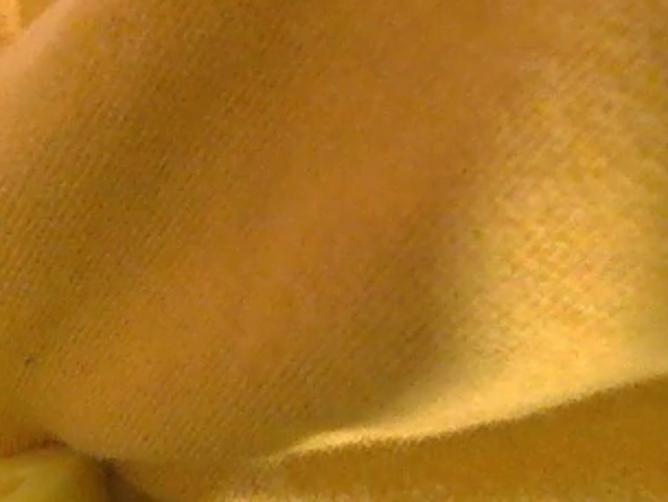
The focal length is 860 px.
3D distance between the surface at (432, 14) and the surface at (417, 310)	21 millimetres.
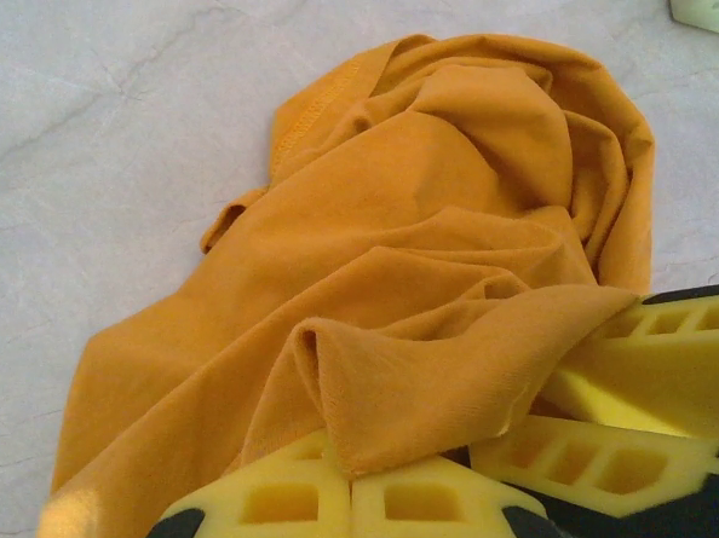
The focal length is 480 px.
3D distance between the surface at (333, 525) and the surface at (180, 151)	194 millimetres.
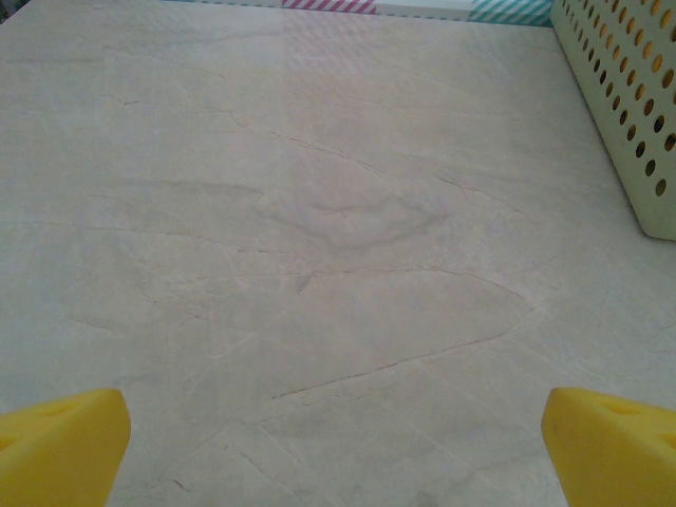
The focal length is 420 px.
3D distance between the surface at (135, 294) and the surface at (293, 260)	69 millimetres.
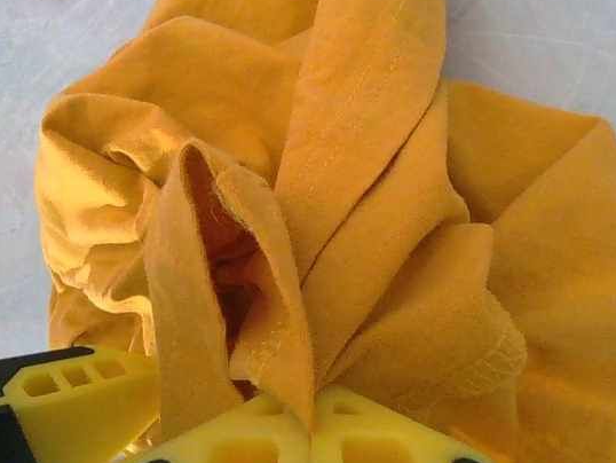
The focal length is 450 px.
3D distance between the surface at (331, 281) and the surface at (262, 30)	149 millimetres.
